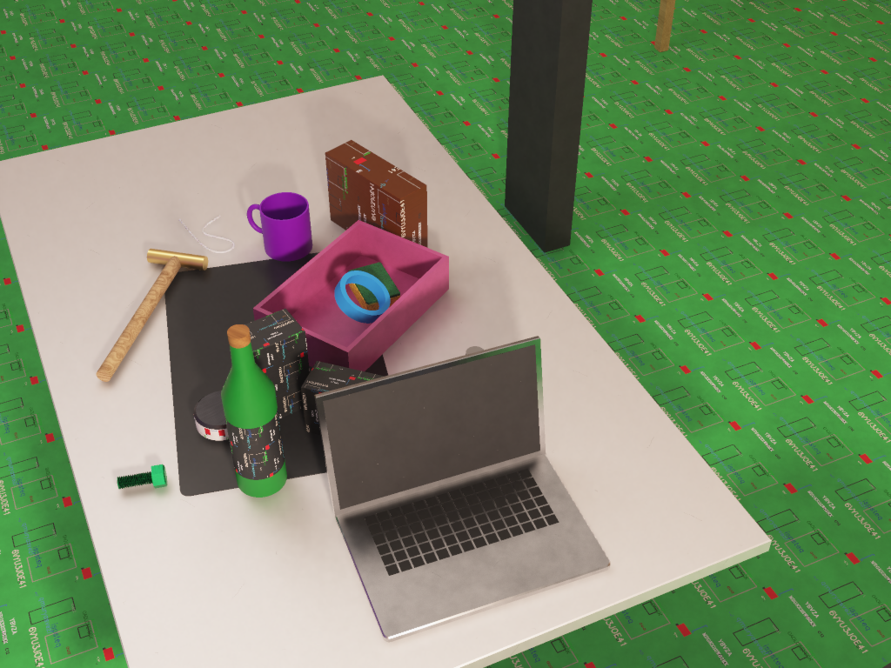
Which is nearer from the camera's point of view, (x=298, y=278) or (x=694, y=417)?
(x=298, y=278)

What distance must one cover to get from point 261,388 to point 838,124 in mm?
2668

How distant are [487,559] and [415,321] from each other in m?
0.54

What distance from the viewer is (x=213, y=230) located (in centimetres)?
221.8

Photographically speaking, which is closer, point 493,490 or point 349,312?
point 493,490

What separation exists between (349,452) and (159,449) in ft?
1.14

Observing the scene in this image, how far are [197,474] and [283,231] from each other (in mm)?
537

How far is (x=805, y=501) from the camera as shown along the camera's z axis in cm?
250.5

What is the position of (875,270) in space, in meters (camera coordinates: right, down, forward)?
(1.170, -0.174, 3.108)

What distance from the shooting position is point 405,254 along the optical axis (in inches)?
82.00

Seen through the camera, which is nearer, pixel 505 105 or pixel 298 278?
pixel 298 278

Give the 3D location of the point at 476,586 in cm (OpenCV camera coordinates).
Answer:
(4.3, 35.1, 158.7)

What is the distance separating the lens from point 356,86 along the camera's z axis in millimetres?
2630

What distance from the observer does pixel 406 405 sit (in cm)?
163.7

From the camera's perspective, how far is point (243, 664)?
1509mm

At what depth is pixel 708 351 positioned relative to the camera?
2.86 metres

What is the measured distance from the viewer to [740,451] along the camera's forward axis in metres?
2.61
